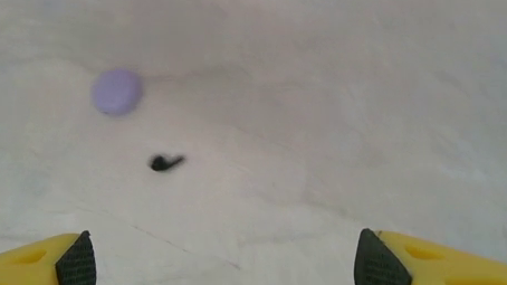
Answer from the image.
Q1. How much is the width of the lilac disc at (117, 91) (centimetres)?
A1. 5.1cm, roughly.

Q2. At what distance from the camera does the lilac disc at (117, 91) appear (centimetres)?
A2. Its depth is about 44.1cm.

